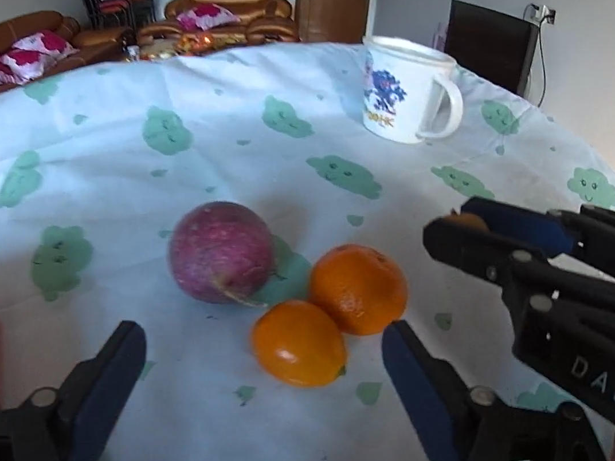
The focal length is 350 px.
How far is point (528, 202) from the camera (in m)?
0.26
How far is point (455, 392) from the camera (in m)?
0.07
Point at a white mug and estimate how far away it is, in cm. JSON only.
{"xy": [408, 77], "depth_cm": 28.4}
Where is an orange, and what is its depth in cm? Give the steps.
Pixel: (296, 342)
Endpoints: (267, 371), (332, 320)
Size in pixels = √((332 - 267)² + (371 - 320)²) = 83 px
Real size ≈ 3.4 cm
Depth = focal length · real size / size in pixels = 350 · 3.4 / 83 = 14.3 cm
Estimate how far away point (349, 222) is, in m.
0.23
